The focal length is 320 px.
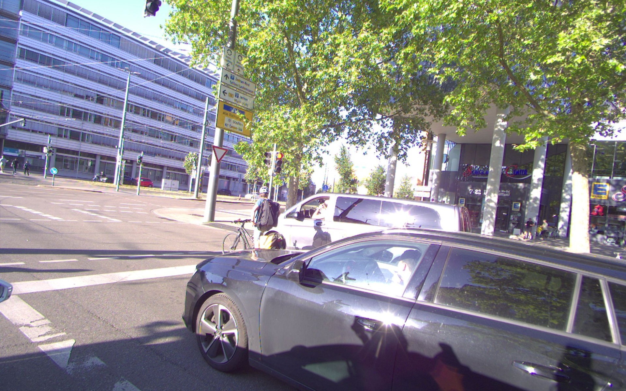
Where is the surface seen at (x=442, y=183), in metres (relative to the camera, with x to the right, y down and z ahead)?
(15.59, -2.40, 39.16)

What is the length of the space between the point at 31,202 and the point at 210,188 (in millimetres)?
62430

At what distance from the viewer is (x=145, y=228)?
415 inches

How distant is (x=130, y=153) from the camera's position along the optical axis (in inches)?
2289

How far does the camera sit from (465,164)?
129ft

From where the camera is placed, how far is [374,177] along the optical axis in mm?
45020

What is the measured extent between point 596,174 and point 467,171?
14.6m

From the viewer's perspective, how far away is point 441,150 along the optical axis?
34.9 m

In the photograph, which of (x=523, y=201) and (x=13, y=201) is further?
(x=523, y=201)

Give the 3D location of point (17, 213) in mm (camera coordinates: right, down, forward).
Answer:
(-9486, 275, 10266)

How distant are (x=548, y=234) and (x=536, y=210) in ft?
28.1

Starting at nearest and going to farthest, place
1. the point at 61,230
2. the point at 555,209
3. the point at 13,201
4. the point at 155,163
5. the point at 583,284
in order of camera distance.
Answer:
the point at 583,284 < the point at 61,230 < the point at 13,201 < the point at 555,209 < the point at 155,163

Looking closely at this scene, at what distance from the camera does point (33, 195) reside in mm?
16122

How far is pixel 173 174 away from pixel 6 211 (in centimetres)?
6026

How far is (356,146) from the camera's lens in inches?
812

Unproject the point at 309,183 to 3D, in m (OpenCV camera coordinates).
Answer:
(-0.79, -3.12, 51.59)

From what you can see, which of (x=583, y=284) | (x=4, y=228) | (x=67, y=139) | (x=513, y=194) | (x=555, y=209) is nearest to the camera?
(x=583, y=284)

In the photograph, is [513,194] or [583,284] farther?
[513,194]

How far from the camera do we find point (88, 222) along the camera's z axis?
33.3ft

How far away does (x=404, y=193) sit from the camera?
2134 inches

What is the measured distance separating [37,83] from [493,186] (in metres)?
61.0

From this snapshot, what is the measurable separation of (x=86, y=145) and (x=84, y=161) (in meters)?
2.98

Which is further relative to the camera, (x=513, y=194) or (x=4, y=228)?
(x=513, y=194)
